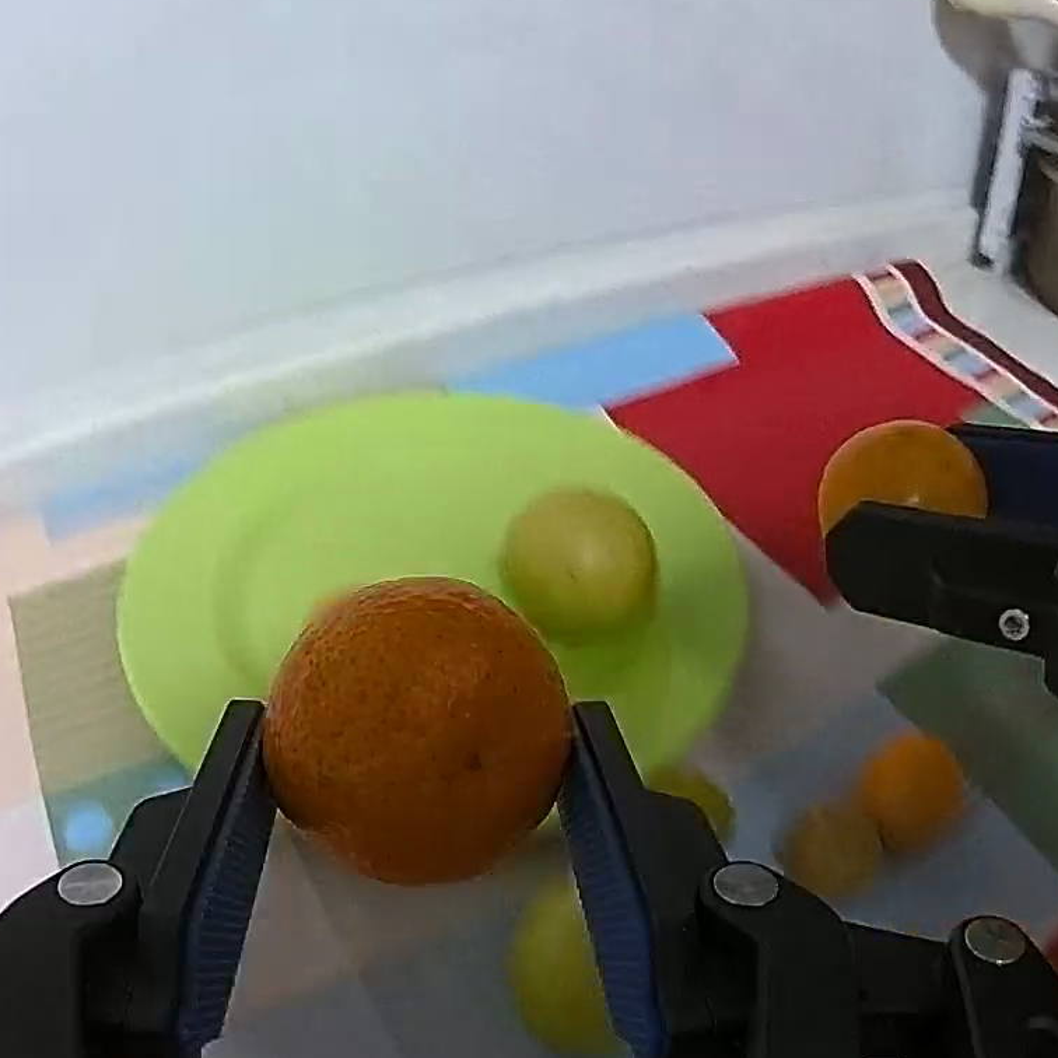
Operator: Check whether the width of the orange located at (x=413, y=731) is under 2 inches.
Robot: yes
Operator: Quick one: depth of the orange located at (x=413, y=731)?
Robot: 3.8 inches
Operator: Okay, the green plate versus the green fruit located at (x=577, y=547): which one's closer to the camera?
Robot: the green fruit
